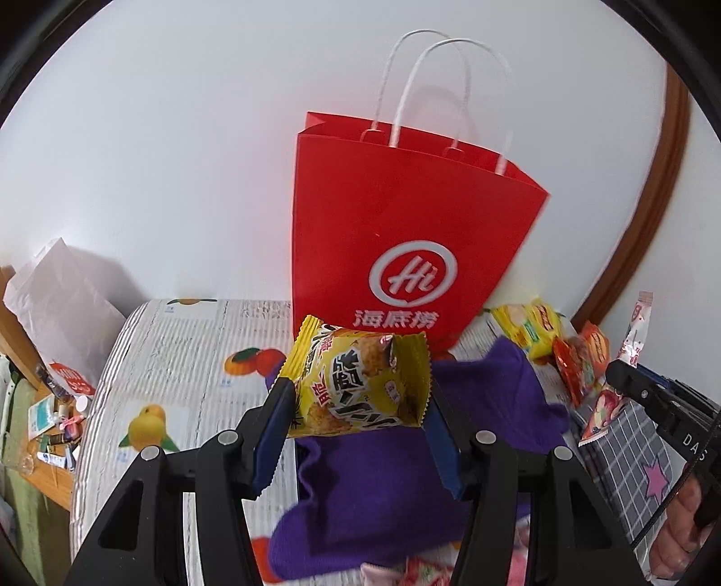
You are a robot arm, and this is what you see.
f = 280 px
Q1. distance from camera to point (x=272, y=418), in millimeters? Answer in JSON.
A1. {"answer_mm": 88}

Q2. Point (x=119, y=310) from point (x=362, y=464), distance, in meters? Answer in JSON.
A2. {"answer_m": 0.470}

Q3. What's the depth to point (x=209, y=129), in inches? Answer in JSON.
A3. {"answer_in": 9.1}

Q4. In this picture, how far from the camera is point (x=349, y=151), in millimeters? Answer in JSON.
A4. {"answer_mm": 163}

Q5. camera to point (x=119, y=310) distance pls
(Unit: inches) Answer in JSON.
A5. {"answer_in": 14.2}

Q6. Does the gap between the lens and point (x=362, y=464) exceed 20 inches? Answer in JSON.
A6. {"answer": false}

